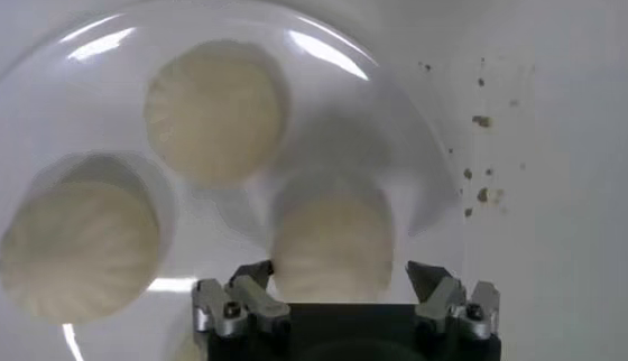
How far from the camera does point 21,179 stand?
0.218 meters

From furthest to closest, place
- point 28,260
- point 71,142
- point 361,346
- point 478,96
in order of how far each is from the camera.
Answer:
point 478,96 > point 71,142 > point 28,260 > point 361,346

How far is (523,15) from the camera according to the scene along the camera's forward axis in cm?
27.7

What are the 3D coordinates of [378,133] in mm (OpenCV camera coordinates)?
(44, -32, 249)

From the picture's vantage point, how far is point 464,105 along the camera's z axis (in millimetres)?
271

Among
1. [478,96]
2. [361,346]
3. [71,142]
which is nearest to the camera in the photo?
[361,346]

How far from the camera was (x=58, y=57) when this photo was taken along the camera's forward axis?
8.41 inches

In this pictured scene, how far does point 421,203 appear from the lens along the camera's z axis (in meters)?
0.255

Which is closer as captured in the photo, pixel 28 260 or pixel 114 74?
pixel 28 260

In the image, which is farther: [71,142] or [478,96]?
[478,96]

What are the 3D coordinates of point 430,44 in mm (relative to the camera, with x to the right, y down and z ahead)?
(86, -100, 267)

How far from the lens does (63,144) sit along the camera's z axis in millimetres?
223

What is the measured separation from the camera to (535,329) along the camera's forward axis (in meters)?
0.273

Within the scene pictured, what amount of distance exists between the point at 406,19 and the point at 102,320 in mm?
286

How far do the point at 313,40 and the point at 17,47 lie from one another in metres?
0.185

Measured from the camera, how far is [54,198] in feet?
0.689

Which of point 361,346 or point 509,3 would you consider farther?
point 509,3

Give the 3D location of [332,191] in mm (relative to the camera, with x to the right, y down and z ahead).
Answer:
(13, 7, 251)

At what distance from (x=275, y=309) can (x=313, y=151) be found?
12.5 centimetres

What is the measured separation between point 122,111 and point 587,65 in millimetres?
343

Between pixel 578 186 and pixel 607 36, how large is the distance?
124 millimetres

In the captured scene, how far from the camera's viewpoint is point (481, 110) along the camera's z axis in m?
0.272

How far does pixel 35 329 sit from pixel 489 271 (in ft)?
0.991
